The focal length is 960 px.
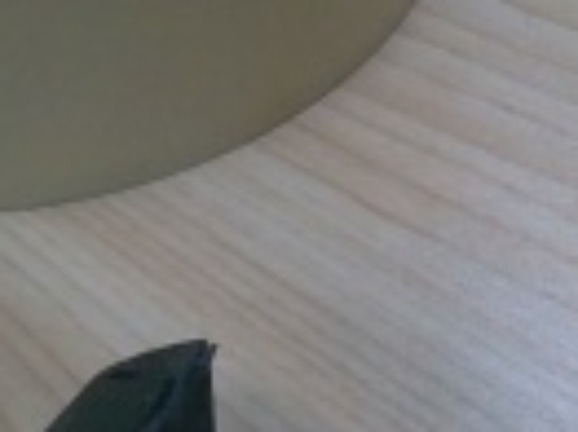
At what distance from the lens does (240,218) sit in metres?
0.131

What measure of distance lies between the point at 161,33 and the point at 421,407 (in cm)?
5.3

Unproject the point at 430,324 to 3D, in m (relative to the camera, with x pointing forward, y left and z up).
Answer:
(0.117, -0.018, -0.013)

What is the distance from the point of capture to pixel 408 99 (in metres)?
0.140

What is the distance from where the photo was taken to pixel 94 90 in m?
0.121

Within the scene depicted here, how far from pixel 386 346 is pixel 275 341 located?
1.4 cm

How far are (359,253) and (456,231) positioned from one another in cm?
1.3

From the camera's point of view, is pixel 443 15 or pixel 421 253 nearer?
pixel 421 253

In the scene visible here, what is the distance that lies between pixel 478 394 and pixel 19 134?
0.209 ft

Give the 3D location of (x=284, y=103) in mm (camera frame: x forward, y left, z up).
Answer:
(137, 0, 15)

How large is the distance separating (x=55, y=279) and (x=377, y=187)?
4.3 cm

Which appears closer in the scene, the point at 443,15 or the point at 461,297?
the point at 461,297

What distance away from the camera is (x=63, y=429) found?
0.075 metres

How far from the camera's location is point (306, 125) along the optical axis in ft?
0.457

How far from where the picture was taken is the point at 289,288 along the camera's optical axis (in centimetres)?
12.3

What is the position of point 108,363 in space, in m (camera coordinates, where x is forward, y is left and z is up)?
(0.120, 0.021, -0.018)

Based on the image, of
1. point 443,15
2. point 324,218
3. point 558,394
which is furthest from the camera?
point 443,15

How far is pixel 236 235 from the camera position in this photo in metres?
0.129

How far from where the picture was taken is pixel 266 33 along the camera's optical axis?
0.127 metres

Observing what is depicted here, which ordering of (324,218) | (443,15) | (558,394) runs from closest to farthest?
(558,394), (324,218), (443,15)

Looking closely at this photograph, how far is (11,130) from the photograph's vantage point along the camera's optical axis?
0.404 feet
